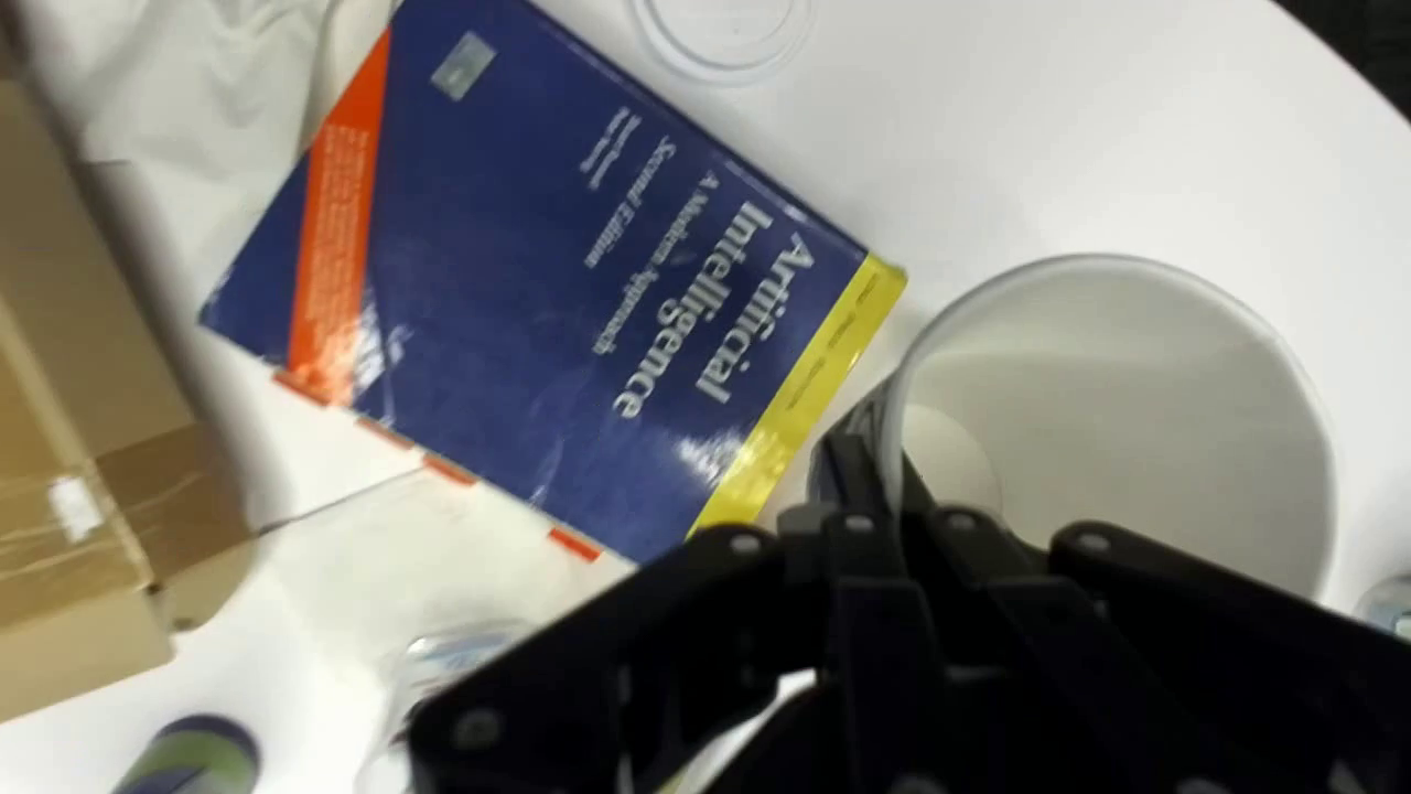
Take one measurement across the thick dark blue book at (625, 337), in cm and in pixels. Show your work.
Actual span ≈ 23.0 cm
Edge pixels: (319, 135), (797, 450)
Span in the image = sqrt((797 - 319)^2 + (450 - 135)^2) = 572 px
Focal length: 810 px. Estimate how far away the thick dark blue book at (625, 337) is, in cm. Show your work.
Distance = focal length * actual span / span in the image = 810 * 23.0 / 572 = 32.6 cm
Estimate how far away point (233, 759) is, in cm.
36.6
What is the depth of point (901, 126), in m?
0.410
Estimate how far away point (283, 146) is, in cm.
31.7
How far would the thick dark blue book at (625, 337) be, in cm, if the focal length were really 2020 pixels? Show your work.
Distance = focal length * actual span / span in the image = 2020 * 23.0 / 572 = 81.2 cm
